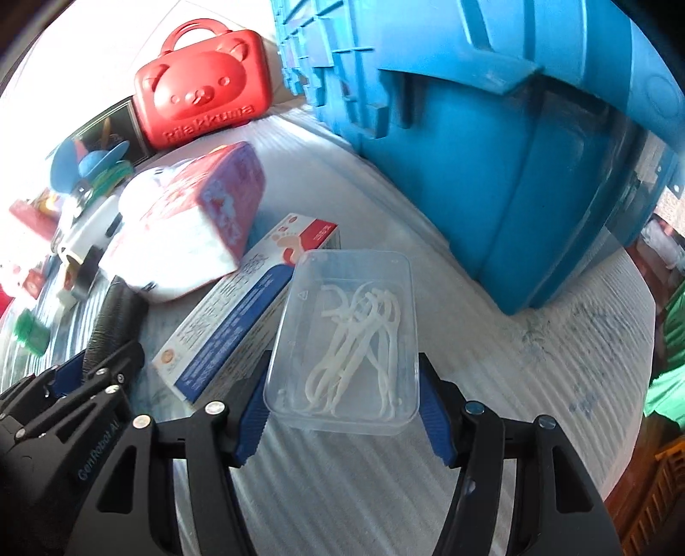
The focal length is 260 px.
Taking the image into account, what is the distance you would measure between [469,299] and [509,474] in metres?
0.104

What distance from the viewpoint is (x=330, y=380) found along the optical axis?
0.094 meters

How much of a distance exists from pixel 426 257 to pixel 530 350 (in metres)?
0.091

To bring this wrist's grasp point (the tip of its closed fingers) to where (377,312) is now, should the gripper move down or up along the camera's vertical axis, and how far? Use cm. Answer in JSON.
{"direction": "up", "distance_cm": 2.7}

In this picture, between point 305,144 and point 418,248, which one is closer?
point 418,248

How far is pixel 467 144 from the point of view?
10.6 cm

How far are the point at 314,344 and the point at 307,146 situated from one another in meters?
0.301

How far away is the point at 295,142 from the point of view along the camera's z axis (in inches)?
12.96

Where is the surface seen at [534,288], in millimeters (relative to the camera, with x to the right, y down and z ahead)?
(97, -1, 107)

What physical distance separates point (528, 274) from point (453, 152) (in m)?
0.076

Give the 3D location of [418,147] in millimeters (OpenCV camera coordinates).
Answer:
(51, -95, 152)

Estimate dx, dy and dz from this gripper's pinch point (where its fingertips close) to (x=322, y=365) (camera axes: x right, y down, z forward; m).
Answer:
(-0.009, -0.008, -0.033)

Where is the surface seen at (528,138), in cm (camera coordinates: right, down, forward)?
(7.1, -5.8, 6.9)

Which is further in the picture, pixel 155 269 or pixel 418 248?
pixel 418 248

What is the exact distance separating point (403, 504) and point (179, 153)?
57.9cm

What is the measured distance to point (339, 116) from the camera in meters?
0.265

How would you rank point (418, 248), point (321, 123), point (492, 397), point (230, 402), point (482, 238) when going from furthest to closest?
point (321, 123) > point (418, 248) > point (482, 238) > point (492, 397) > point (230, 402)

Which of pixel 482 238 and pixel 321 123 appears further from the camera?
pixel 321 123

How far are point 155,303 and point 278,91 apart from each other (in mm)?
665

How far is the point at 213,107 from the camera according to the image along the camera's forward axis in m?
0.387

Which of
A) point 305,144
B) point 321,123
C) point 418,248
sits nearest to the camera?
point 418,248

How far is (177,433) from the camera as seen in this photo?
6.2cm

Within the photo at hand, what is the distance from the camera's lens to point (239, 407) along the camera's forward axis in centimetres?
7.4

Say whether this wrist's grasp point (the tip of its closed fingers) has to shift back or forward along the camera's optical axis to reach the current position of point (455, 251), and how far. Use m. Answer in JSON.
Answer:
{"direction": "forward", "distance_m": 0.035}

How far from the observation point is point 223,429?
66 mm

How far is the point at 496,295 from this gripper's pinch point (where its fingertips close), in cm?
9.8

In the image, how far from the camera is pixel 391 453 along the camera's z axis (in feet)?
0.319
